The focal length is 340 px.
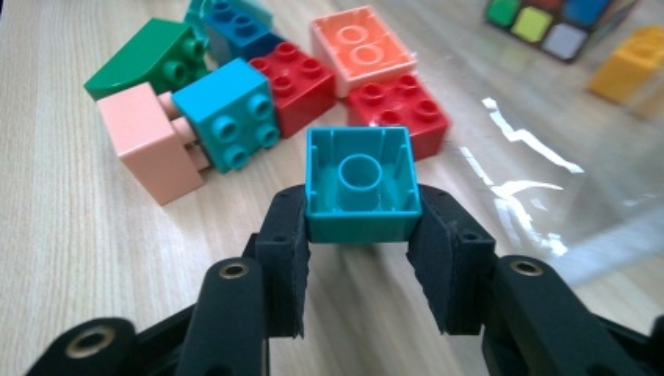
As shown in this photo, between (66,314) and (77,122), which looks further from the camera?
(77,122)

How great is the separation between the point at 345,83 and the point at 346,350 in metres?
0.10

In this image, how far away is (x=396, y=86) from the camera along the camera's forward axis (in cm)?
14.0

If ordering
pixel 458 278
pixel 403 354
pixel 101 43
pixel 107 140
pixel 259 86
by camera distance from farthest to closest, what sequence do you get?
pixel 101 43, pixel 107 140, pixel 259 86, pixel 403 354, pixel 458 278

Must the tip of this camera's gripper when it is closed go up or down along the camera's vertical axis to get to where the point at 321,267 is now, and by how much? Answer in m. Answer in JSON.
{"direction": "down", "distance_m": 0.022}

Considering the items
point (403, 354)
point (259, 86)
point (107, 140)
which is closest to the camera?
point (403, 354)

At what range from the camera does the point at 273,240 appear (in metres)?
0.07

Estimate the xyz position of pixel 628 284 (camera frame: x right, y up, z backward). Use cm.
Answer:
(10.2, -3.3, -11.7)

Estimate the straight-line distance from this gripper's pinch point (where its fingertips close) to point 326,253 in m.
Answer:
0.02

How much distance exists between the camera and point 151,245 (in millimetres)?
126

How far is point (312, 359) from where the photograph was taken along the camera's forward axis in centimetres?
10.6

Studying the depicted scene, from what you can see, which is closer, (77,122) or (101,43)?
(77,122)

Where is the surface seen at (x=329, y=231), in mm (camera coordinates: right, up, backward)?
(0, -11, -86)

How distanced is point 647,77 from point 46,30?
314 millimetres

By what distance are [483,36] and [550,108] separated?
6.0 cm

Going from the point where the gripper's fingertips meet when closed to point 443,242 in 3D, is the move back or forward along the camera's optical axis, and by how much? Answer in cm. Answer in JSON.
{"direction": "back", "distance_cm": 4.2}

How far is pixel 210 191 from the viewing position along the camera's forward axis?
13.9 centimetres

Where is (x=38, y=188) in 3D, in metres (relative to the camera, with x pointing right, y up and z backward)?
(-0.121, 0.000, -0.140)

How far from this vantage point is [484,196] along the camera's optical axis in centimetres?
13.6

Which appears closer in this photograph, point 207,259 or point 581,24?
point 207,259

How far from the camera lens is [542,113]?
6.29 inches

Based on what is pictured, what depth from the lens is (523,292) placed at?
0.187ft

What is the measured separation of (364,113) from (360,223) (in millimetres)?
65

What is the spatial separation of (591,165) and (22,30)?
0.31 m

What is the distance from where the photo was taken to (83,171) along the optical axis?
0.475 feet

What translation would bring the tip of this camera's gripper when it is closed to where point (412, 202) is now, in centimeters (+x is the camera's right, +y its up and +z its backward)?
(1.1, 0.3, 2.8)

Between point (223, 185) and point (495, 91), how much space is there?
0.14 metres
